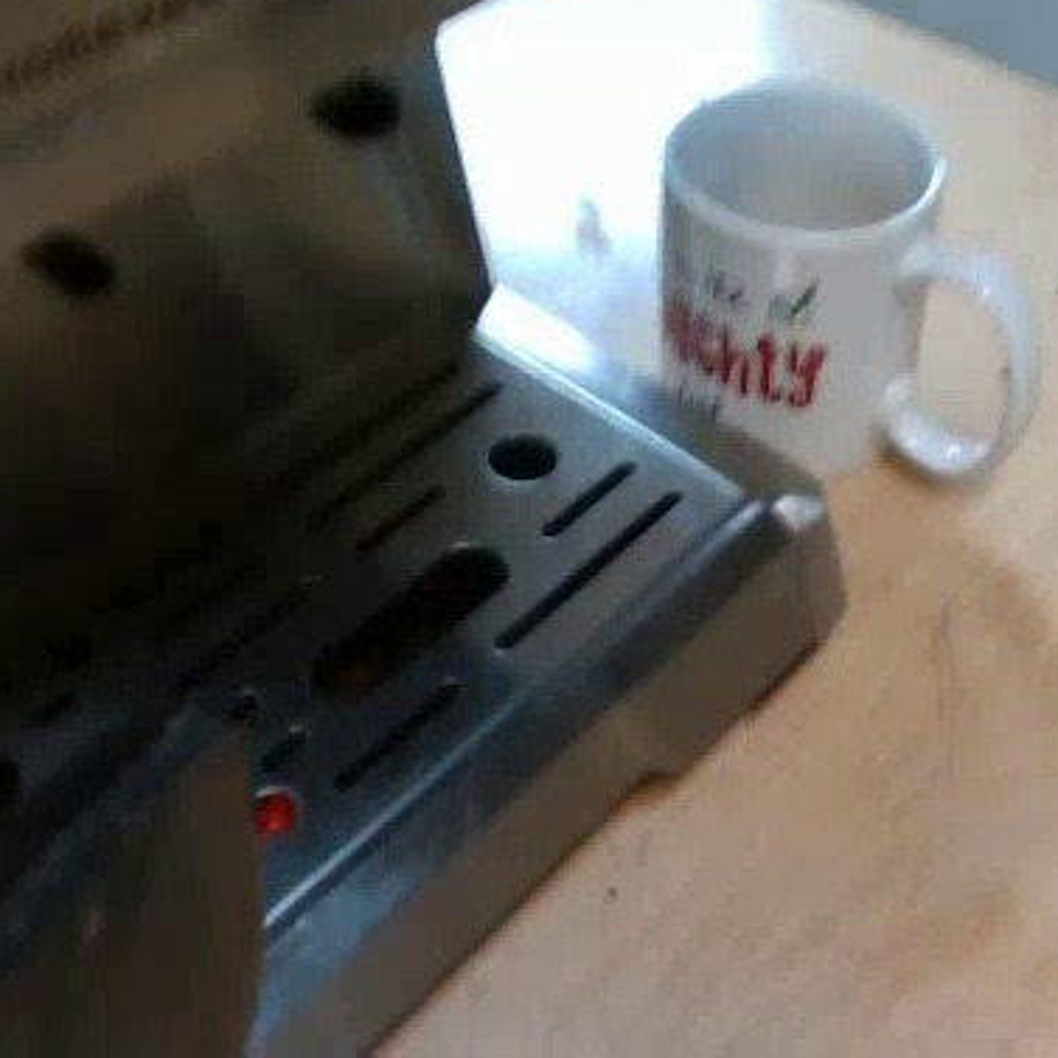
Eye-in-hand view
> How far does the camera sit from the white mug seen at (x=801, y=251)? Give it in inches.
17.7 inches
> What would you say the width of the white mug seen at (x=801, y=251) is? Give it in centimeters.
9.9 centimeters
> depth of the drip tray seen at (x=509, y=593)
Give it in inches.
15.8 inches
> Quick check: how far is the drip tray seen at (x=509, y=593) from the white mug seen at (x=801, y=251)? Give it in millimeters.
122 millimeters
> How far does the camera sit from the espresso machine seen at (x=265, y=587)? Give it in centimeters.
40.0 centimeters
